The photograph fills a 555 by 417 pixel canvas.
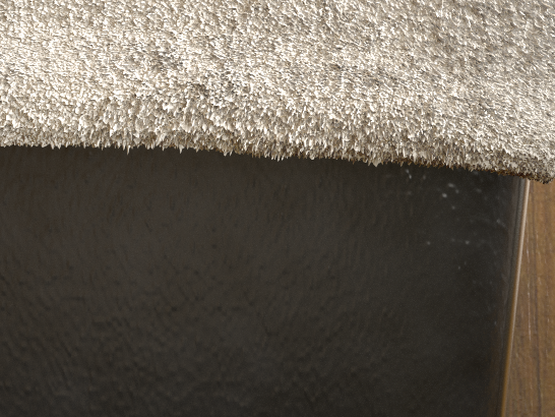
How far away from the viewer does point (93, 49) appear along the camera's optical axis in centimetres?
30

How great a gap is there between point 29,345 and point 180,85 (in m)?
0.14

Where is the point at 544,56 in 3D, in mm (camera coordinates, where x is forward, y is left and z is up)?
(311, -93, 53)

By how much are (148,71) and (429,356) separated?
0.17 meters

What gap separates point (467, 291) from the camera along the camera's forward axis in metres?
0.37

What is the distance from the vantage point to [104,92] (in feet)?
0.99

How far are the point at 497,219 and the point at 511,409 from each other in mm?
421

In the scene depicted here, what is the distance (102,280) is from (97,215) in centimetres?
3

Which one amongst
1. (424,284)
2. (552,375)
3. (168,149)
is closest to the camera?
(168,149)

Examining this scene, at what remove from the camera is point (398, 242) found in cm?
36

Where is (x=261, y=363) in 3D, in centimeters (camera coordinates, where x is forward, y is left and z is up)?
(38, 1, -6)

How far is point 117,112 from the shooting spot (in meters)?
0.30

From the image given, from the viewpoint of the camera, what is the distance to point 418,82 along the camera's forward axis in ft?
1.00

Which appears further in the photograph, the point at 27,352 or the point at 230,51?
the point at 27,352

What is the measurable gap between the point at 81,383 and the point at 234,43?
0.17m

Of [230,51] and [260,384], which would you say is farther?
[260,384]

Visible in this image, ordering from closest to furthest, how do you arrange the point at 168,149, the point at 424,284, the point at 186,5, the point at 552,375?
the point at 186,5 < the point at 168,149 < the point at 424,284 < the point at 552,375

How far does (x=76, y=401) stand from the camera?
386 mm

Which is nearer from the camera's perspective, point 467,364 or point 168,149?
point 168,149

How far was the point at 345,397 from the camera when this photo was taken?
0.39 meters

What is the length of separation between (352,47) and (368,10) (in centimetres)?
1

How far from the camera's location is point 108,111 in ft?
1.00

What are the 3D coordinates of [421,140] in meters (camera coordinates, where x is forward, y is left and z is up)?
(0.31, -0.05, 0.02)
